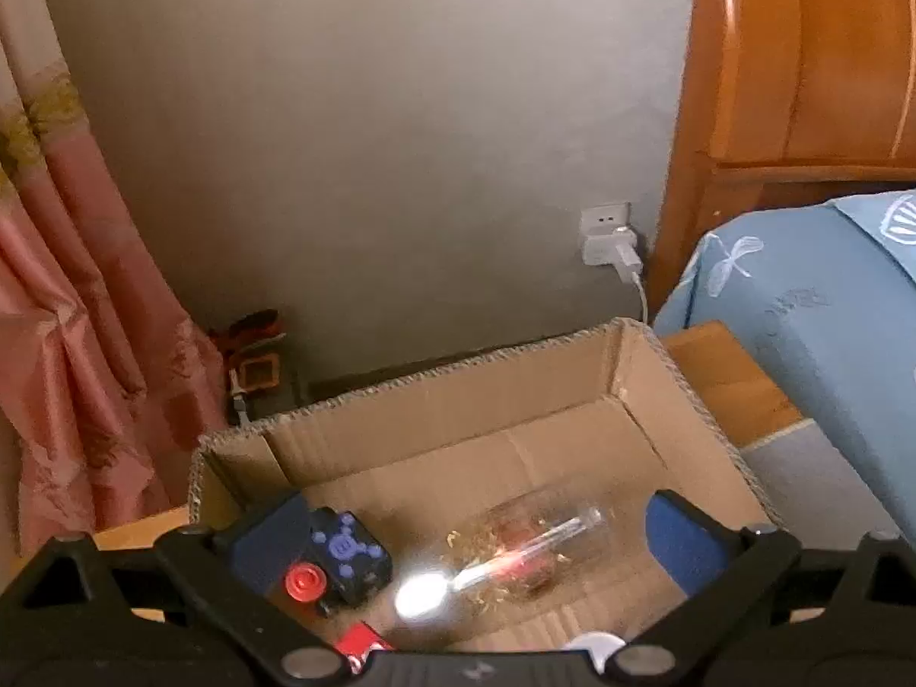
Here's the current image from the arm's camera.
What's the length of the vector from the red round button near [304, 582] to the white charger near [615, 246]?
769 mm.
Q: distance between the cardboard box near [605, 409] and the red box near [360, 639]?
204 mm.
